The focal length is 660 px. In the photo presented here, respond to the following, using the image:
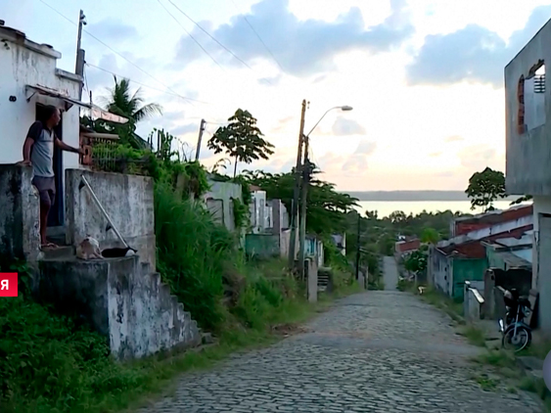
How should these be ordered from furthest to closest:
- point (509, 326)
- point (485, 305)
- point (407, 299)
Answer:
point (407, 299) > point (485, 305) > point (509, 326)

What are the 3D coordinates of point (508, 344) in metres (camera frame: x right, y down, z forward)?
(4.48, 2.66, 12.70)

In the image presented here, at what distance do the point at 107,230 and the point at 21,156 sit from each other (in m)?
3.17

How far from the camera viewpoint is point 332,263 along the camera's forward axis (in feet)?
163

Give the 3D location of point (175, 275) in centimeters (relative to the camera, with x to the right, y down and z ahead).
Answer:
(-192, 133, 1263)

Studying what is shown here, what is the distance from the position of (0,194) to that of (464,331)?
12.8 m

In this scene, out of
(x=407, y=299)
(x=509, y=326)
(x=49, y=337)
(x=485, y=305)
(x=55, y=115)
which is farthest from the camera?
(x=407, y=299)

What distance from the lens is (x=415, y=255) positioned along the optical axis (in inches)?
2081

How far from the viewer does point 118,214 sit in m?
10.8

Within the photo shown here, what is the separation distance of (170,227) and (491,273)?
36.0ft

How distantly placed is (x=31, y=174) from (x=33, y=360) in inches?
95.5

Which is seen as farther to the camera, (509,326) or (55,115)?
(509,326)

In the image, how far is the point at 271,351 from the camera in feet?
39.8

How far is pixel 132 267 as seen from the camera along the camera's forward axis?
904 centimetres

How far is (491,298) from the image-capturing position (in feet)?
63.9

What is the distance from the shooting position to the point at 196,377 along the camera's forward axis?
9442 mm

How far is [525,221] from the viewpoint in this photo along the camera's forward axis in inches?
1552

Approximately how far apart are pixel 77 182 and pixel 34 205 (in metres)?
1.16

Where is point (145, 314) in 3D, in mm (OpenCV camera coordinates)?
(-1878, 1560, 9466)

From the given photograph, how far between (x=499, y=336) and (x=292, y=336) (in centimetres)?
474

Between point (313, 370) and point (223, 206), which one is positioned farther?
point (223, 206)

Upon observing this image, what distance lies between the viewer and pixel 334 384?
347 inches

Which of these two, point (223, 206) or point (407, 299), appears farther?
point (407, 299)
